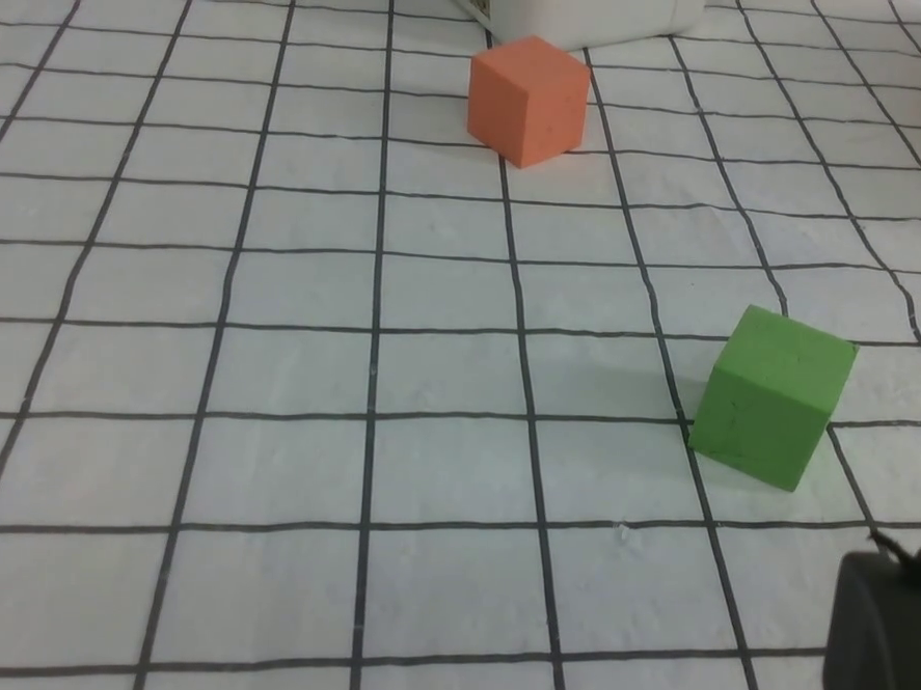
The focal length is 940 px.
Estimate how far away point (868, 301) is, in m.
0.347
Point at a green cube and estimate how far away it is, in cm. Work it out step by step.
Location: (784, 361)
Opposite edges: (738, 469), (802, 324)
Size in the image = sqrt((802 - 738)**2 + (469 - 324)**2) = 158 px
Physical size ~ 4.7 cm
Depth = focal length * physical size / size in the image = 940 * 4.7 / 158 = 28.0 cm
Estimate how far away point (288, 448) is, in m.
0.266
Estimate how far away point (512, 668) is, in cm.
22.5
